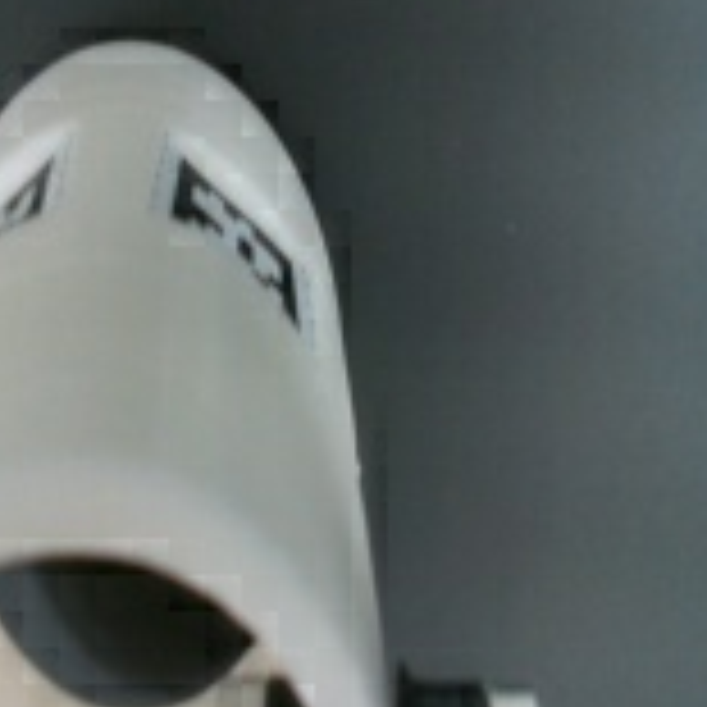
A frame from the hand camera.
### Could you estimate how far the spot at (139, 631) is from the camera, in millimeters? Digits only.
165

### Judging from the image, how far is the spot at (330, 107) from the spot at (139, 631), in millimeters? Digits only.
81

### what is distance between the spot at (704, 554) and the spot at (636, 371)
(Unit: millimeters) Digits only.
32

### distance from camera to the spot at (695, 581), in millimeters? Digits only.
177

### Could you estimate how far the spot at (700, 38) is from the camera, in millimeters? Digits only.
160

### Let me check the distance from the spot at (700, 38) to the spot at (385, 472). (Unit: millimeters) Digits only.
87

